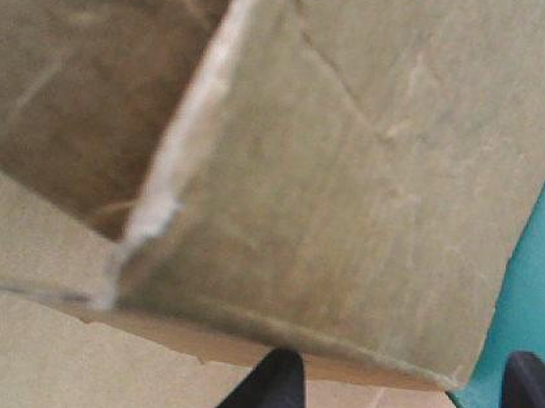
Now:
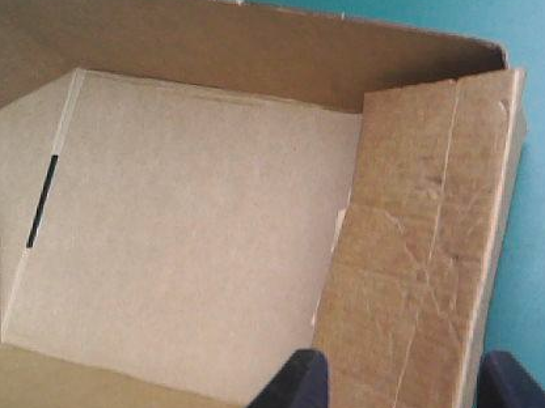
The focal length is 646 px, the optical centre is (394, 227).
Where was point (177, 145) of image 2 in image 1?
out of view
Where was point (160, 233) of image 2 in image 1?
out of view
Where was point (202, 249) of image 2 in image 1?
out of view
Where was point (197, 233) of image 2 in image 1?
out of view
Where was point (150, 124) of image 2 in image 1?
out of view
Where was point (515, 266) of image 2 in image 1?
out of view
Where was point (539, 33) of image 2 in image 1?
out of view
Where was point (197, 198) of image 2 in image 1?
out of view
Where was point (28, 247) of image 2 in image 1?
out of view
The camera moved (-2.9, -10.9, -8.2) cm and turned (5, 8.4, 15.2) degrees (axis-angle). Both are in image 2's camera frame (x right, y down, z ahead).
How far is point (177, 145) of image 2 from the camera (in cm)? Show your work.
Match in image 1: out of view, so can't triangulate
Estimated depth: about 38.0 cm
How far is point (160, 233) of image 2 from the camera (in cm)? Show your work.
Match in image 1: out of view, so can't triangulate
Estimated depth: about 37.3 cm
